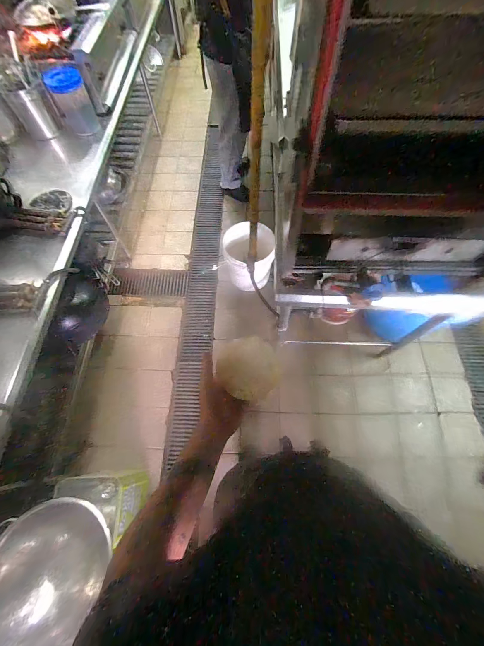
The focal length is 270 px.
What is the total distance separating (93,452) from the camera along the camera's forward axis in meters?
1.55

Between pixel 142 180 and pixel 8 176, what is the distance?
3.074ft

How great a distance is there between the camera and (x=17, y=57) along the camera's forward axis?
1454mm

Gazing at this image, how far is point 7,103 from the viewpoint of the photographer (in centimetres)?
148.4

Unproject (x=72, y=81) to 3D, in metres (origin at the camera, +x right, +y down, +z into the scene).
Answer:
(-0.973, -1.384, 1.561)

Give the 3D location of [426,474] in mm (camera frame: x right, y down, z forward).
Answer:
(1081, 887, 1590)

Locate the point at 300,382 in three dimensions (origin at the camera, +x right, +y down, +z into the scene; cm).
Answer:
(34.5, 35.2, 160.1)

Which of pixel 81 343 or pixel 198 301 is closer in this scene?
pixel 81 343

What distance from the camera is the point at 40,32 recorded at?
1565 millimetres

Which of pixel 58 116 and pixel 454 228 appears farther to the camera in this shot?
pixel 58 116

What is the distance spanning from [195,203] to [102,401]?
1.77 m

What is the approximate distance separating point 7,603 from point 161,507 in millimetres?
498

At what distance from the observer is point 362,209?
2.670 feet

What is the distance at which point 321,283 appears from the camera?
911 mm

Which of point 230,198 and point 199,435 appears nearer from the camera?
point 199,435

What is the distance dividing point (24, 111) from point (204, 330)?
5.321ft

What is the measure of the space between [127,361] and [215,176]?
1.53 m

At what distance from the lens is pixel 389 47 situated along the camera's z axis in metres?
0.60

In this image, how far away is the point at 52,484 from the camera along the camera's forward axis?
126.1 centimetres

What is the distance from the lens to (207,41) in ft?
5.03

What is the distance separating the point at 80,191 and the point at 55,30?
40.50 inches

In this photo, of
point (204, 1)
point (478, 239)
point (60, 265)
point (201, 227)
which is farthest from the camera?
point (201, 227)

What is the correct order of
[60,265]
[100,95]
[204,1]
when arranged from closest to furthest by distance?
[60,265] → [204,1] → [100,95]
